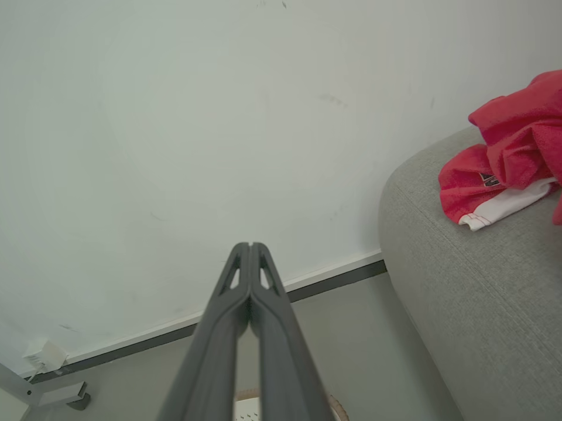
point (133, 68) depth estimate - 0.484 m.
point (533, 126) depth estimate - 0.247 m.
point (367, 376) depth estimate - 0.536 m.
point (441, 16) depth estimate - 0.485 m.
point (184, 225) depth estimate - 0.632 m.
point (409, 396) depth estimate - 0.483 m.
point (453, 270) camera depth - 0.290 m.
